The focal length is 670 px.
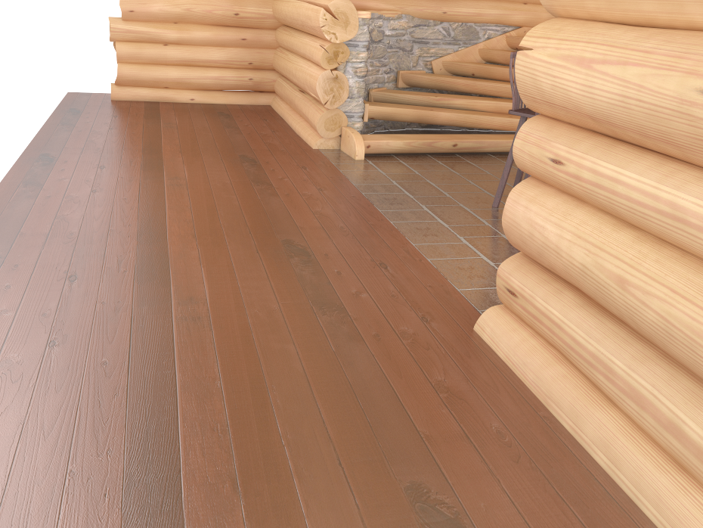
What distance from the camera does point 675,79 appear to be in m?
2.29

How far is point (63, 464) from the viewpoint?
245 centimetres

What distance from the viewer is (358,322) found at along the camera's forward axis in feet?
12.1

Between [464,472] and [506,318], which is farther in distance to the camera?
[506,318]

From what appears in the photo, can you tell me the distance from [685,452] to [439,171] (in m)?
5.07

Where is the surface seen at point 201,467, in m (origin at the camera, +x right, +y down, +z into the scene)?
(-0.56, 0.76, 2.48)

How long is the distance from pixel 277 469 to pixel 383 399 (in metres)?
0.66

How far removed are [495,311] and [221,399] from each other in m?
1.56

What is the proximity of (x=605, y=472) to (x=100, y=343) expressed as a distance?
7.75ft

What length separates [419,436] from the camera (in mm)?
2753

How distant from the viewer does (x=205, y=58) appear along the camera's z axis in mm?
9938

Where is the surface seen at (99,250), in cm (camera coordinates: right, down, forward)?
(-165, -9, 440)

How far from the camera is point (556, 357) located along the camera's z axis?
10.3ft

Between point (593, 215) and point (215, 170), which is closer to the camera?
point (593, 215)

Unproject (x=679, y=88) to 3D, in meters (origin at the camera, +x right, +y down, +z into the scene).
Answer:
(1.11, -0.59, 2.26)

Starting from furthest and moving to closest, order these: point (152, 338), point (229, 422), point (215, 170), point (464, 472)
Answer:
1. point (215, 170)
2. point (152, 338)
3. point (229, 422)
4. point (464, 472)

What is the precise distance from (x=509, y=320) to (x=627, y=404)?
0.97 meters

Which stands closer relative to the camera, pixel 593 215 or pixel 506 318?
pixel 593 215

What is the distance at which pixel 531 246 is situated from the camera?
128 inches

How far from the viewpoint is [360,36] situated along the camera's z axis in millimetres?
7399

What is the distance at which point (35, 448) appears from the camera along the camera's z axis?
8.30 ft

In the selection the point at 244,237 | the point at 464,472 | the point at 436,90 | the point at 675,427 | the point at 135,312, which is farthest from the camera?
the point at 436,90

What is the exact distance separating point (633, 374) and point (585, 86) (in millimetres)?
1178
